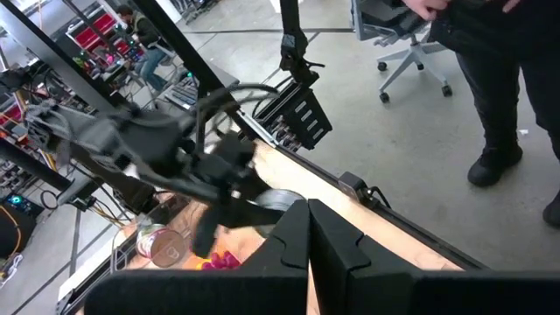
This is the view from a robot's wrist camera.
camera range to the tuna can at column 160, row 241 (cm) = 64
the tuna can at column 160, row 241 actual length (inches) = 5
